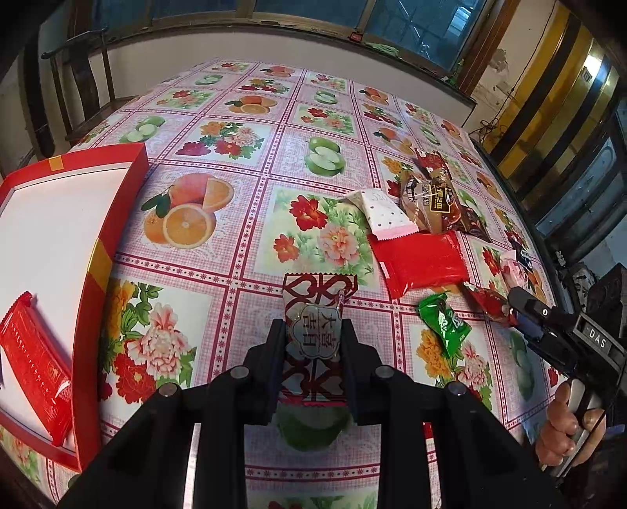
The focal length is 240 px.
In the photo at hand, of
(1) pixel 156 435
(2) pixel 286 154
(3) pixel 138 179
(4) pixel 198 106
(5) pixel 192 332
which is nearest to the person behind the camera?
(1) pixel 156 435

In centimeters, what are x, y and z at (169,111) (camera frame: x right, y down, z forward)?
(-21.4, -22.8, 26.1)

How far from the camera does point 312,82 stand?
0.44 meters

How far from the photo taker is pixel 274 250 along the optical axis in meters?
0.18

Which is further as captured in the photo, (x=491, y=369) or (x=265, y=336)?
(x=491, y=369)

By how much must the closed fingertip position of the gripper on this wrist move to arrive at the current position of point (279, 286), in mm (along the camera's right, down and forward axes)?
(-23, -18, 37)

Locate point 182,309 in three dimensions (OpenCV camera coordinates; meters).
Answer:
(-0.085, 0.030, 0.139)

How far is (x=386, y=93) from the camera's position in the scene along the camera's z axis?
1.667 feet

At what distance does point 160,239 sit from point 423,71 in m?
1.42

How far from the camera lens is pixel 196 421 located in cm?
6.0

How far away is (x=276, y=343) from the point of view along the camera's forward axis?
0.09m

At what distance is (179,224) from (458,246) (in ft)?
0.88

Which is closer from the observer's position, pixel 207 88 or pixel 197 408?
pixel 197 408

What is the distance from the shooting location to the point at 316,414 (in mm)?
125

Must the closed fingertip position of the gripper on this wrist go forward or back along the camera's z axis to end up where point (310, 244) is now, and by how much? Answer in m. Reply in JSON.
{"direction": "forward", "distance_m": 0.063}

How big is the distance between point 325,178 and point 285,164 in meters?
0.05

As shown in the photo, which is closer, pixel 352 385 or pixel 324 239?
pixel 352 385

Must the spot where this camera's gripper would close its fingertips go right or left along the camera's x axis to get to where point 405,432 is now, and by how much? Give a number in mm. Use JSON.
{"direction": "right", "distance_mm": 24}

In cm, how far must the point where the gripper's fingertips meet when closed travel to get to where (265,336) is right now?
3.5

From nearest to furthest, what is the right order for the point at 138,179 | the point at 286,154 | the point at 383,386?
the point at 383,386 → the point at 138,179 → the point at 286,154

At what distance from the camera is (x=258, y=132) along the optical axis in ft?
0.88

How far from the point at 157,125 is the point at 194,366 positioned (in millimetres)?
305

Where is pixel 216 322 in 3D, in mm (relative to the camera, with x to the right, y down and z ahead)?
(-61, 38, 142)

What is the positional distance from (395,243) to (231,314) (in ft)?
0.47

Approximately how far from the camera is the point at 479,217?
0.29m

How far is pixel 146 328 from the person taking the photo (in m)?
0.12

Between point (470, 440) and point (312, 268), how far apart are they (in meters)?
0.15
